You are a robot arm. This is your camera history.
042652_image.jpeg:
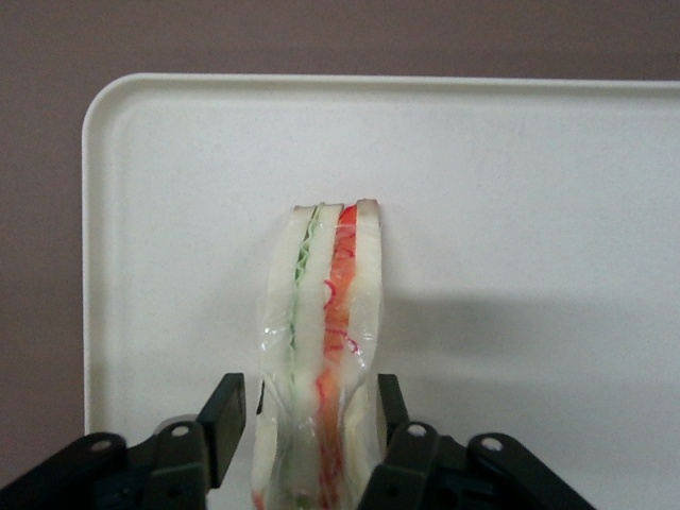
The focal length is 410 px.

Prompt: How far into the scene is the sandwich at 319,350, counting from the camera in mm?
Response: 165 mm

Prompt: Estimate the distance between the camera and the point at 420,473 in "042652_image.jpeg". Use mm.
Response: 92 mm

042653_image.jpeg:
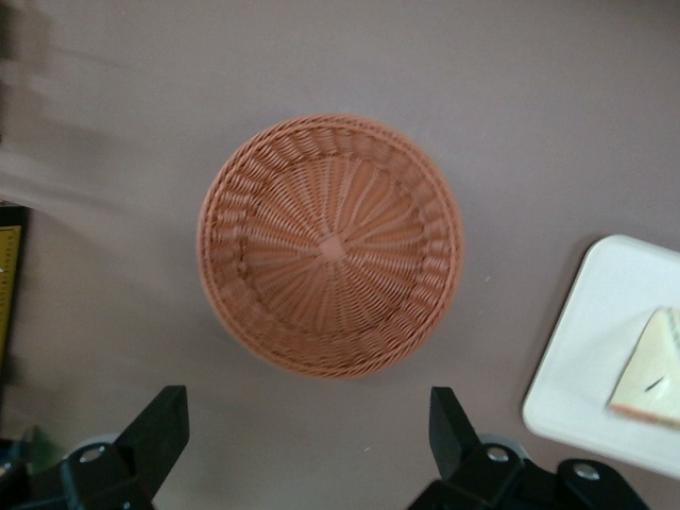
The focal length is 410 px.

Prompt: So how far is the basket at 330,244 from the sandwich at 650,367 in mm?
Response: 428 mm

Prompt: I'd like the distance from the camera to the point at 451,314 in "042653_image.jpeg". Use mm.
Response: 515 mm

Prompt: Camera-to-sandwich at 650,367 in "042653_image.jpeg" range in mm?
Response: 512 mm

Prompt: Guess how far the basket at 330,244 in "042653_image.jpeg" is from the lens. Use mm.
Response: 493 mm

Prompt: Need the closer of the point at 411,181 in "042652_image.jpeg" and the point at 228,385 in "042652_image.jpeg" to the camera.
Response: The point at 228,385 in "042652_image.jpeg"

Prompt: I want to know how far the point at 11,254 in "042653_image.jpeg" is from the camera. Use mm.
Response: 499 mm

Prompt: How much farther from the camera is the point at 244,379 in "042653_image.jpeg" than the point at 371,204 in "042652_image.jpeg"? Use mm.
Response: 326 mm

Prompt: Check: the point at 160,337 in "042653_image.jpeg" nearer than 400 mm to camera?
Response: No

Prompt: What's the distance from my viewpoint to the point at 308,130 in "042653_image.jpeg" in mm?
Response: 441 mm

